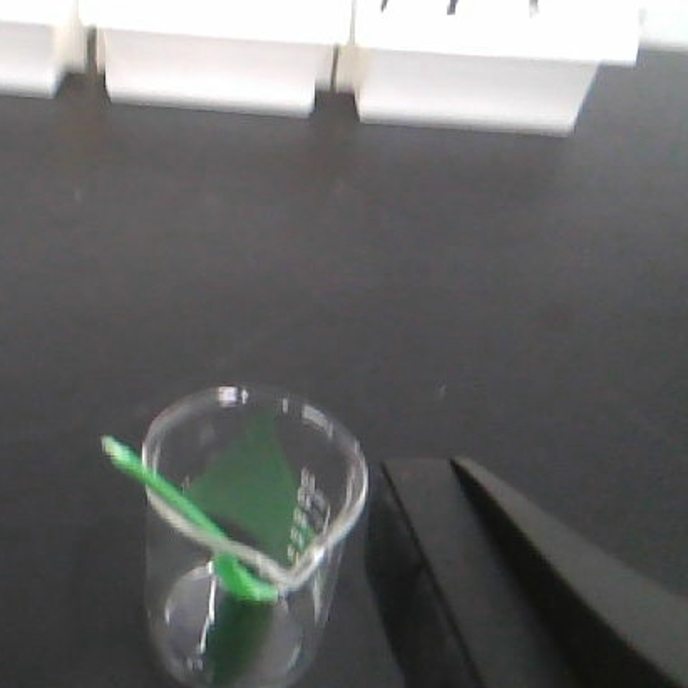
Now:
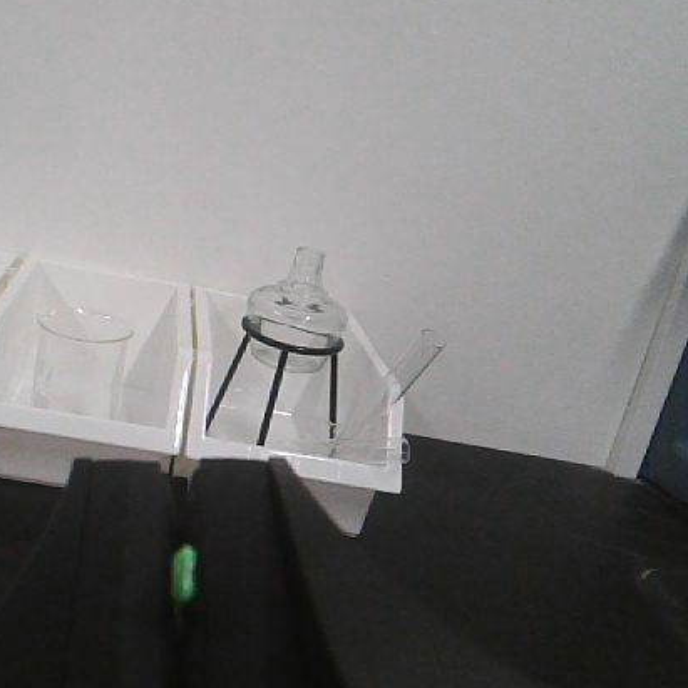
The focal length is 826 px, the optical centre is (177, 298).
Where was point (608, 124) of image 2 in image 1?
out of view
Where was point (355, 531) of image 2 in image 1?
[567, 126]
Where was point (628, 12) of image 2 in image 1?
out of view
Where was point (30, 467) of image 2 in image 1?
[169, 85]
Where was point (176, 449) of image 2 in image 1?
[344, 36]
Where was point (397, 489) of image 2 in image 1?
[631, 60]
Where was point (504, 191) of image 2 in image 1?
out of view
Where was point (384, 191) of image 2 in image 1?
out of view
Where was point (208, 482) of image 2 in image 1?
on the gripper
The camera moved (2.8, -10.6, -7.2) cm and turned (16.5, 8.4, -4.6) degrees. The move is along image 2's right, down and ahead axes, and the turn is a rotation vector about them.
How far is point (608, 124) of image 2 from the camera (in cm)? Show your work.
In image 1: out of view, so can't triangulate
Depth ≈ 73.2 cm
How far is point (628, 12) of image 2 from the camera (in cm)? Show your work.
In image 1: out of view, so can't triangulate
Depth ≈ 70.5 cm
